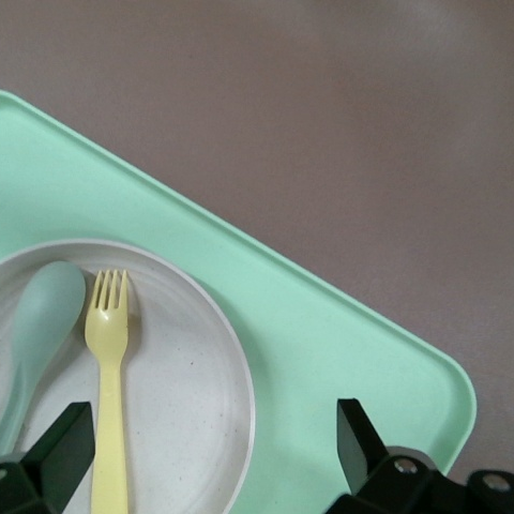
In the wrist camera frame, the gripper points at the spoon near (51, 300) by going up.
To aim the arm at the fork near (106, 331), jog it 0.068 meters left and 0.009 meters up.
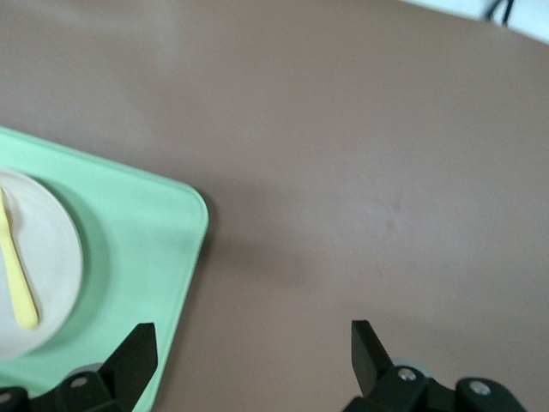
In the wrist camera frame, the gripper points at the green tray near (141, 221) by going up.
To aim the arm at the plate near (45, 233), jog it 0.237 meters left and 0.009 meters up.
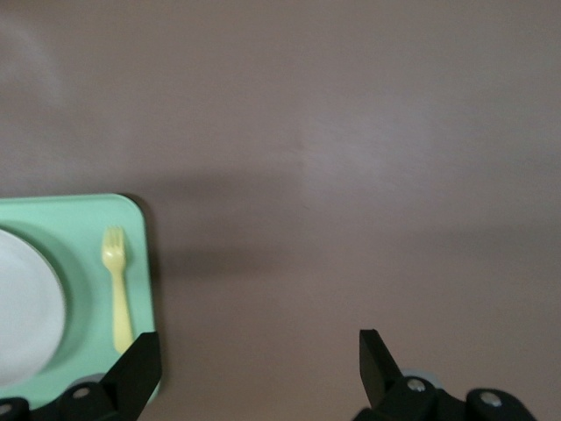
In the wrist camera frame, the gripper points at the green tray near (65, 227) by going up.
